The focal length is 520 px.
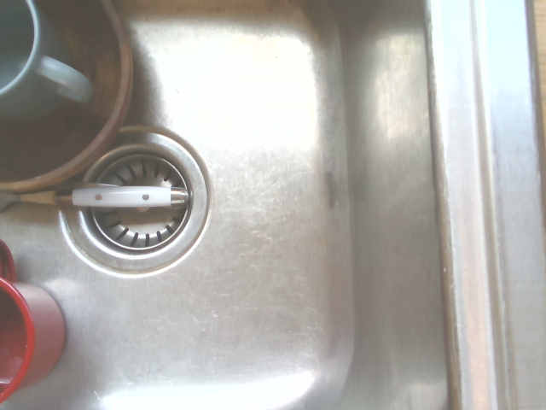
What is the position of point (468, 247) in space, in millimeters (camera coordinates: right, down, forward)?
(78, 19, 207)

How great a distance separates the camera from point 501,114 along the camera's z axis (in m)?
0.206

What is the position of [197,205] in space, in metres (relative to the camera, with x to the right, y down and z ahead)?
(-0.062, 0.004, 0.418)

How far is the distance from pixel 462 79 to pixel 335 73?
22.1cm

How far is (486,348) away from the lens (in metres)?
0.203

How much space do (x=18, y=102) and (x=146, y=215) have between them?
12.9cm

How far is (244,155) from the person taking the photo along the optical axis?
1.379ft

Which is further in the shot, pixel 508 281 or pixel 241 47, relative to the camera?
pixel 241 47

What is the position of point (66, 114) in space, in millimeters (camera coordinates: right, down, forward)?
(-161, -67, 404)

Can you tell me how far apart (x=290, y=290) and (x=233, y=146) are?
12.5cm

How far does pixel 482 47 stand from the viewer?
20.7cm

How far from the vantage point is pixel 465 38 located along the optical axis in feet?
0.684

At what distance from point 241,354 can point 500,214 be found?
10.12 inches

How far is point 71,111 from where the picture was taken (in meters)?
0.404

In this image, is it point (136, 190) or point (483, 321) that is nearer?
point (483, 321)

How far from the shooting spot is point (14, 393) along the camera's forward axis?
405 millimetres

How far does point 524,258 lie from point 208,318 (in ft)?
0.858

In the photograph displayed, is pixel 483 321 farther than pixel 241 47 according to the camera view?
No

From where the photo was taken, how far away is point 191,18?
0.425 metres

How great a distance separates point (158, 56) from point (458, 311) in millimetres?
319

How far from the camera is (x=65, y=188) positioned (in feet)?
1.330
